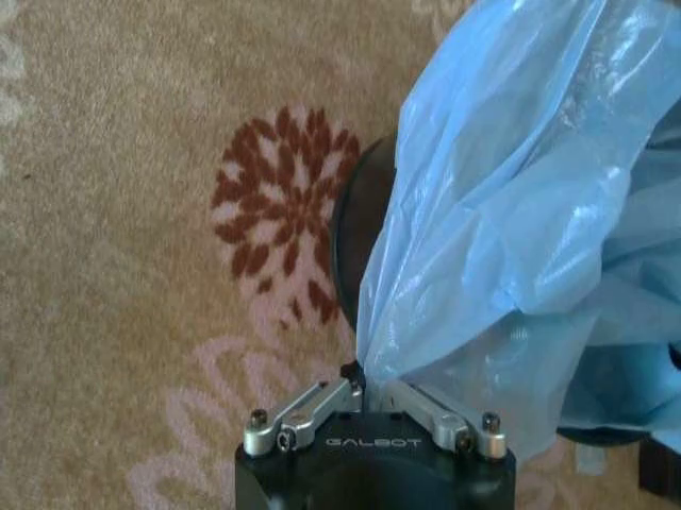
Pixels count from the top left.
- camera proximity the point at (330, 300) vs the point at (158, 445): The point at (158, 445).
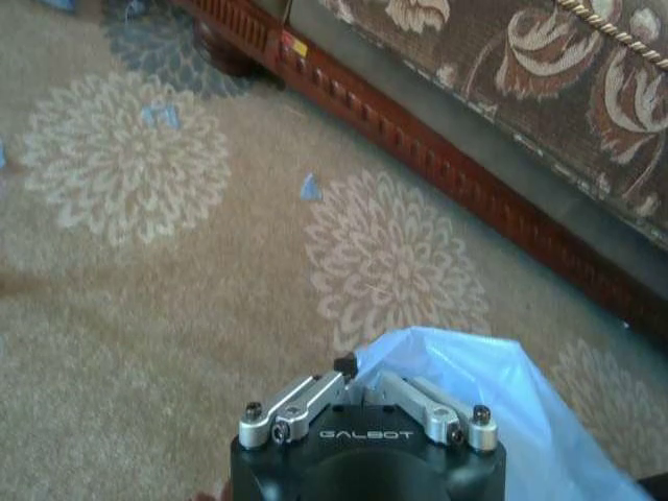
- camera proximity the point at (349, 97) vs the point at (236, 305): The point at (236, 305).
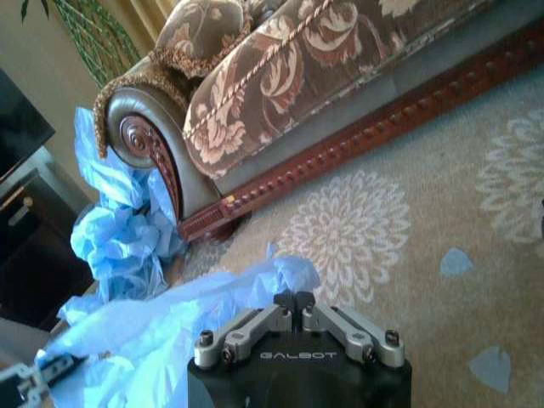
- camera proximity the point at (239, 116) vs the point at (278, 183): The point at (239, 116).
